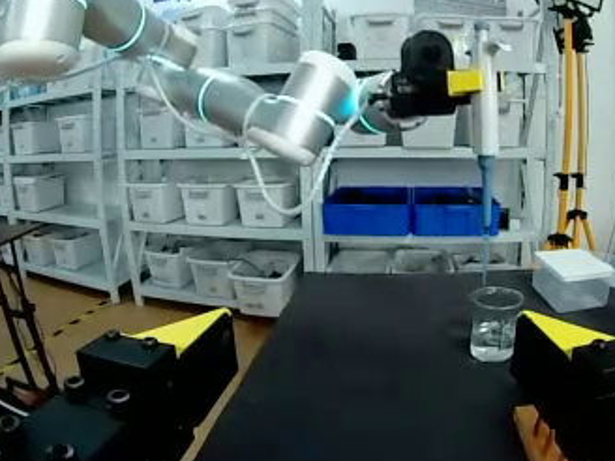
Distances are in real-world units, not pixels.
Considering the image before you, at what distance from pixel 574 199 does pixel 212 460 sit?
225.0 cm

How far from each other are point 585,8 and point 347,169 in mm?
1652

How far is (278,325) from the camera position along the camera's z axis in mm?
590

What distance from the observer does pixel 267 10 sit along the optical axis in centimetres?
176.7

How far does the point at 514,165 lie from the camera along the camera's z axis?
2.131 metres

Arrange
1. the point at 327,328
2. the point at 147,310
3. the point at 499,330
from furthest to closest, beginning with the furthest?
1. the point at 147,310
2. the point at 327,328
3. the point at 499,330

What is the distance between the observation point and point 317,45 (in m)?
1.767

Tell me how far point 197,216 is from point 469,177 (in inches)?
63.67

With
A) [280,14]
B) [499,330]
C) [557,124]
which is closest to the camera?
[499,330]

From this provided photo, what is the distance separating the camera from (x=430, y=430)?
1.128 feet

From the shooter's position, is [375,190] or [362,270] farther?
[375,190]

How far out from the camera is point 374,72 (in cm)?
190.7

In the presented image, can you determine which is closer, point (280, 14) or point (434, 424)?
point (434, 424)

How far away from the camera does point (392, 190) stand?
2296mm

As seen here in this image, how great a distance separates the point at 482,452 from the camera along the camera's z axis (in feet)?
0.977

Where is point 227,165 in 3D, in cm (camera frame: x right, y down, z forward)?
(-51.5, -40.0, 247.3)

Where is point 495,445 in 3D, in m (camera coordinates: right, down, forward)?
(0.164, 0.211, 0.304)

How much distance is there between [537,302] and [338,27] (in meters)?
2.113

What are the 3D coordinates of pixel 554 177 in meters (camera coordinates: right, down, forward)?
(1.158, -0.230, 1.597)

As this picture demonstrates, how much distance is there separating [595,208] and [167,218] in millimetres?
2689

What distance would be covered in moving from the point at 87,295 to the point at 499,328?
2777 millimetres

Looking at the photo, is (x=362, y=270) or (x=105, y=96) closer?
(x=362, y=270)

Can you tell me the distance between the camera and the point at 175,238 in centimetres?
260.0
